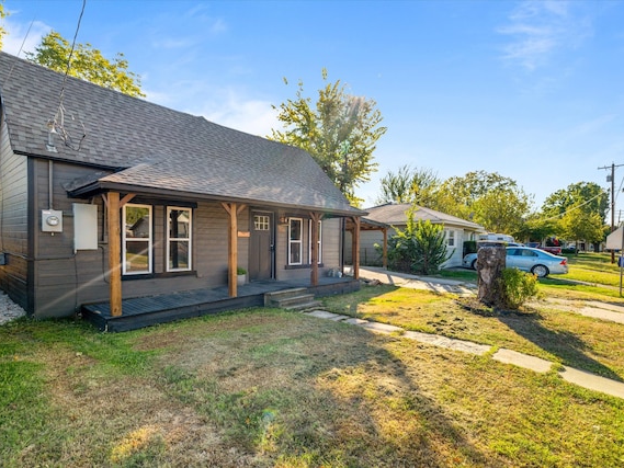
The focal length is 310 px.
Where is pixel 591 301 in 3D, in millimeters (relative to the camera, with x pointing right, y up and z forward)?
(8166, -1981, 9134)

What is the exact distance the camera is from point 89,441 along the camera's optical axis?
2561mm

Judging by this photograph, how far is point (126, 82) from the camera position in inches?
905

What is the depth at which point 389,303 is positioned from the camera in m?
8.56

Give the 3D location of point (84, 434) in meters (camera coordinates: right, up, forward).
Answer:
(-1.91, -1.69, 2.64)

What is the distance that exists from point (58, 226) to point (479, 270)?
9536mm

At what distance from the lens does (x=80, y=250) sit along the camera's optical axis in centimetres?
636

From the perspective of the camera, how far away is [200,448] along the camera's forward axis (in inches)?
98.7

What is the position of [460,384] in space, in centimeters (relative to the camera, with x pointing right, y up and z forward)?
(176, -179, 372)

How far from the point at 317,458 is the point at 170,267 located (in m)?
6.26

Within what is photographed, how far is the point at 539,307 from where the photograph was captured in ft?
27.0

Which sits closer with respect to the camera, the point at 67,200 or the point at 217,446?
the point at 217,446

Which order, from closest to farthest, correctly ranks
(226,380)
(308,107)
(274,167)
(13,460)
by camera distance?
(13,460) < (226,380) < (274,167) < (308,107)

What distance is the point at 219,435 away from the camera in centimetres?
268

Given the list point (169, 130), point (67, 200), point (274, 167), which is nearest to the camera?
point (67, 200)

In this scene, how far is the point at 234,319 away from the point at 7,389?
11.7 feet

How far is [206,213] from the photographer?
8216mm

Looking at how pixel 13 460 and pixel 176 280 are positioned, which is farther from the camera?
pixel 176 280

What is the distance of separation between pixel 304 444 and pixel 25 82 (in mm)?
9250

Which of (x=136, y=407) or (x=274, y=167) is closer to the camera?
(x=136, y=407)

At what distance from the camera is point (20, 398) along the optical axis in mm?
3221

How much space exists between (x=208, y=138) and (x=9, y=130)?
5.02m

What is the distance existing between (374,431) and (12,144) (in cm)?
740
